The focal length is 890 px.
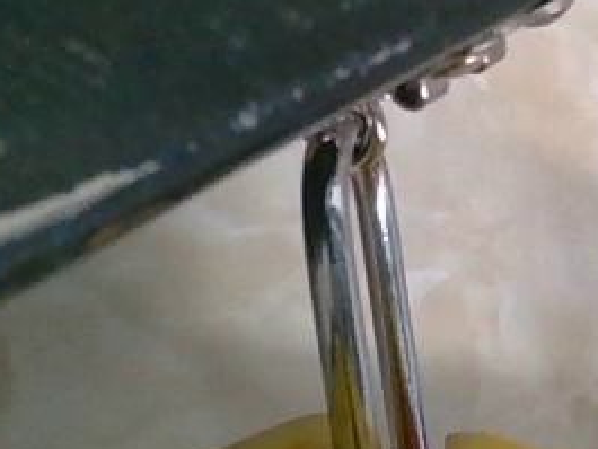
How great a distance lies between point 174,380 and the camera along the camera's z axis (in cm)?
13.7

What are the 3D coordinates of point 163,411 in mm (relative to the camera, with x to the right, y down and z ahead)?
(-19, 27, 135)

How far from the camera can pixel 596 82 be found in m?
0.243

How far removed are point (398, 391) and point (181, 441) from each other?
65mm

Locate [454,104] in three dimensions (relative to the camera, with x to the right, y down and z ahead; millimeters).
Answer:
(35, -27, 196)

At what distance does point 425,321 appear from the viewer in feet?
0.576

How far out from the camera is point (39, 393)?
12.4 cm

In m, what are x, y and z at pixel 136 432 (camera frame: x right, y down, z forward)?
(-0.023, 0.029, 0.132)

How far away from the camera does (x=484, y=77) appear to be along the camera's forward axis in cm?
20.6

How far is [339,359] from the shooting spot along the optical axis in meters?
0.077

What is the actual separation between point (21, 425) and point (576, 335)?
0.444 ft

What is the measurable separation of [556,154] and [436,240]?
5.7cm

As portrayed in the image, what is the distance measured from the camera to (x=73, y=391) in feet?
0.416

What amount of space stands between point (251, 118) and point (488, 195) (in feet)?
0.514

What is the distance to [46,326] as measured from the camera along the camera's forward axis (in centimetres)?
12.6

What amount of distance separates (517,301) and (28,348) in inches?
4.42

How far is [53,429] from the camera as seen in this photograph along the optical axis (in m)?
0.124
